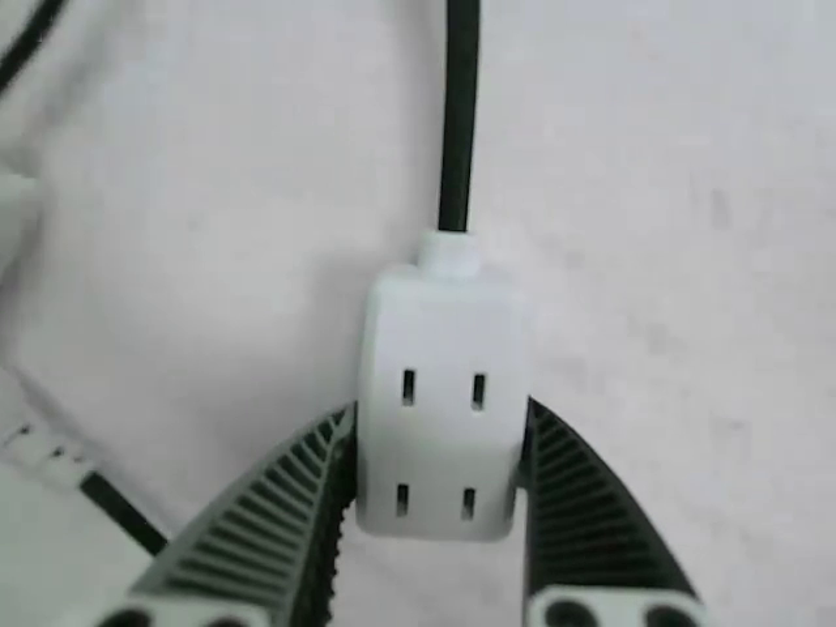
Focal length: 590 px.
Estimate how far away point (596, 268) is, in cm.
11.6
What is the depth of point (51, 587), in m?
0.15
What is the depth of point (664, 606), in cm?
7.1
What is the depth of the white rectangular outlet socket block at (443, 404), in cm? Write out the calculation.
Actual size: about 5.5 cm
Edge pixels: (438, 539), (451, 233)
Size in pixels = sqrt((451 - 438)^2 + (539 - 233)^2) = 306 px
Depth = focal length * actual size / size in pixels = 590 * 5.5 / 306 = 10.6 cm
